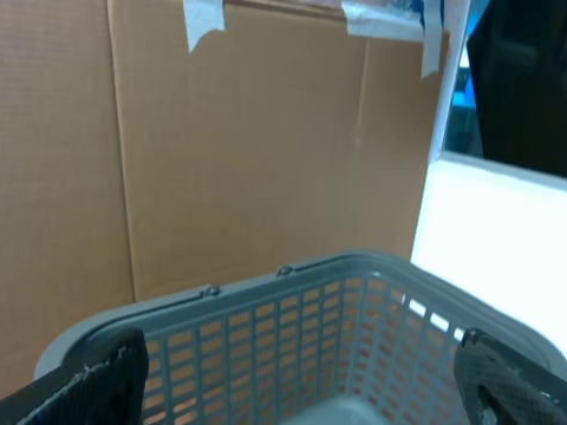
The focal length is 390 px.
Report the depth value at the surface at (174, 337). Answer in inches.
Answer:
16.1 inches
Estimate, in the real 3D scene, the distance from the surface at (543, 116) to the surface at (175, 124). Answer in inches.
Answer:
23.7 inches
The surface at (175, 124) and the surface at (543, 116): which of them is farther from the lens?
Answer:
the surface at (543, 116)
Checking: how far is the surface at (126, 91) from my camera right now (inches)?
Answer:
16.7 inches
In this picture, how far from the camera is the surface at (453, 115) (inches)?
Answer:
30.1 inches
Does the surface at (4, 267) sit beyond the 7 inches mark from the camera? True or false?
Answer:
true
